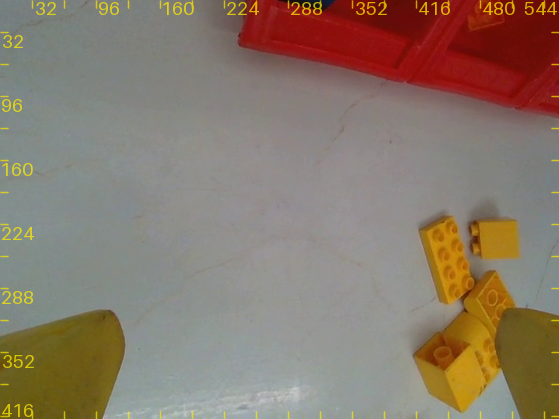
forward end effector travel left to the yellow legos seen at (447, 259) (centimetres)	17
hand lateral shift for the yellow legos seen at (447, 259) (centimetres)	right 11
